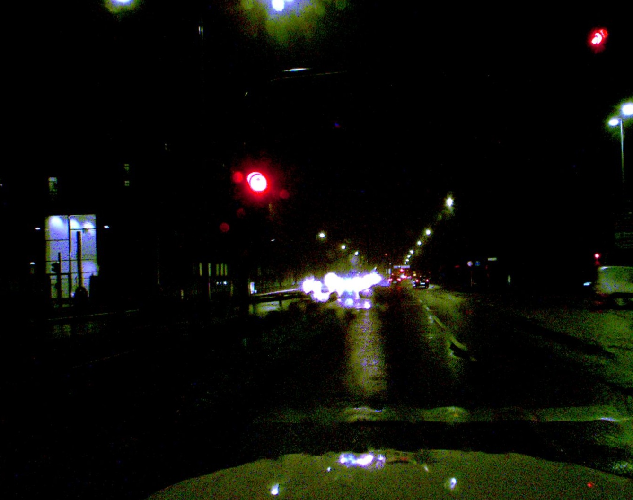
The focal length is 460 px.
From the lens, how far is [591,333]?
10562 millimetres

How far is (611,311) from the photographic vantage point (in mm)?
15649

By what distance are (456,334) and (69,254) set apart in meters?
27.1

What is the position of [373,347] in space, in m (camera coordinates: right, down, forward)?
(1.26, 2.10, 9.85)

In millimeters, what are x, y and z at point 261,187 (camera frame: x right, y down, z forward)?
(-985, -1174, 9183)

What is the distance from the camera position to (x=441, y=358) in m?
8.25

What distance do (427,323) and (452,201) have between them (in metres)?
45.6

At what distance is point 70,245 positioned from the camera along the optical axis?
103 feet

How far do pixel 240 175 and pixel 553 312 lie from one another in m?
13.0

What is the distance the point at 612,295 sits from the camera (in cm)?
1755

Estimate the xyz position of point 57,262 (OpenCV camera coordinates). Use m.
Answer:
(-14.88, 0.81, 29.93)

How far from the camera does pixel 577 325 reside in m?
12.2

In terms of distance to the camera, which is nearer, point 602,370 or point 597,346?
point 602,370

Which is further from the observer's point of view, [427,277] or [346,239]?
[427,277]

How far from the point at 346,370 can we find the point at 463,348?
2.98 m

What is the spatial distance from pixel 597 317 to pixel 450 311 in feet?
18.7

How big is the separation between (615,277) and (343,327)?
479 inches

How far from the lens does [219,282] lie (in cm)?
6468

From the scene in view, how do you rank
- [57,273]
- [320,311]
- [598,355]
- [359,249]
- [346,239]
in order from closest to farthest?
[598,355], [320,311], [57,273], [359,249], [346,239]

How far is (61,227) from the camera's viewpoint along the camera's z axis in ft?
102

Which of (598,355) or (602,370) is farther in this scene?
(598,355)

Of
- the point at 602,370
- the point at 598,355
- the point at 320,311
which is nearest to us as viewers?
the point at 602,370

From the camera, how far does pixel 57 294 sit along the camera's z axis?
29992 mm
